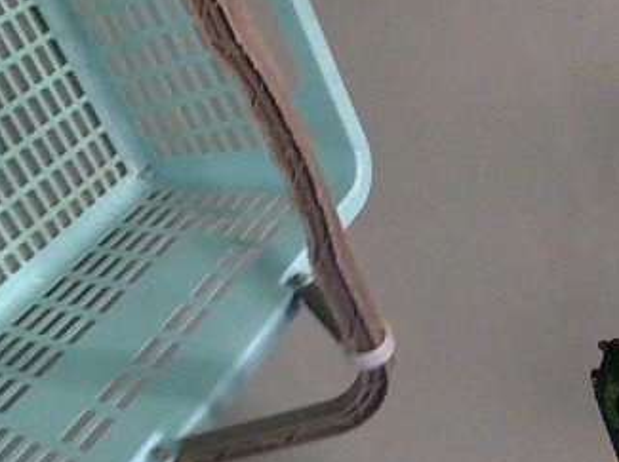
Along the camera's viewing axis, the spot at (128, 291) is 20.5 in out.
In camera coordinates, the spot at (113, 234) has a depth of 23.0 in.
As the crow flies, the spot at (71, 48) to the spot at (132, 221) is 5.6 in.
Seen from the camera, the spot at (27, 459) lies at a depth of 15.7 in.
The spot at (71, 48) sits 22.1 in from the camera.
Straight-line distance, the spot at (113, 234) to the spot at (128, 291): 3.2 in.
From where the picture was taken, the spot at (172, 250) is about 21.6 in away.
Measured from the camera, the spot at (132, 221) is 23.3 in away.
